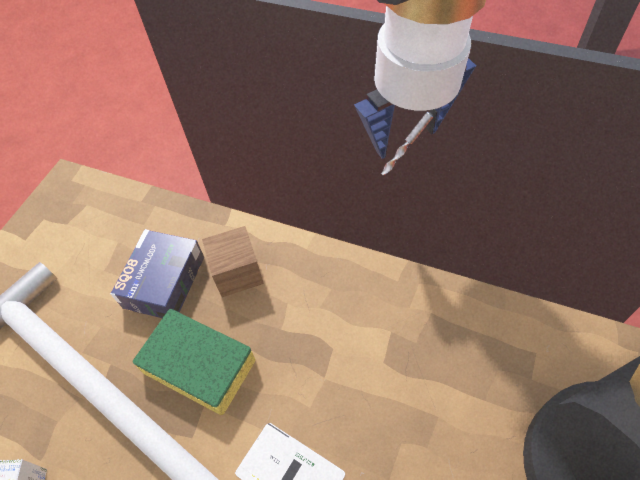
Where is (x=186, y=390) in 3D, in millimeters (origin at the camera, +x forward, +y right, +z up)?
(498, -124, -140)

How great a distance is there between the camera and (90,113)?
1.659 m

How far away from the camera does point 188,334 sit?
1.734 ft

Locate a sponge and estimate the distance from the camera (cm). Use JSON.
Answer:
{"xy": [195, 361], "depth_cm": 51.3}

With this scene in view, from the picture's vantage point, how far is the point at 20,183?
151.7cm

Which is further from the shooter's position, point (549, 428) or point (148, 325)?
point (148, 325)

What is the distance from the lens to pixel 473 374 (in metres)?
0.523

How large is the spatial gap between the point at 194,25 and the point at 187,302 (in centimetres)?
42.6

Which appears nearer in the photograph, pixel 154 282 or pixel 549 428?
pixel 549 428

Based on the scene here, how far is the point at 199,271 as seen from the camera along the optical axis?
60.6cm

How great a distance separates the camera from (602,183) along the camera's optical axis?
733 millimetres

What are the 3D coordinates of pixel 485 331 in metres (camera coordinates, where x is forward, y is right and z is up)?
(0.547, 0.169, -0.093)

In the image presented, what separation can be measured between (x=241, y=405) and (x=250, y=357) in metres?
0.046

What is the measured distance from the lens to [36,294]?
0.588 metres

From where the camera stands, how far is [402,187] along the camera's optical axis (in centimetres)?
89.8

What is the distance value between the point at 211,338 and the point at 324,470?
0.162 meters

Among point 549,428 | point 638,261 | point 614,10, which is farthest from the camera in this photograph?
point 614,10

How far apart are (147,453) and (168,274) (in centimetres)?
17.6

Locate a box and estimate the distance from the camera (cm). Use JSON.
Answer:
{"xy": [158, 274], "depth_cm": 56.3}
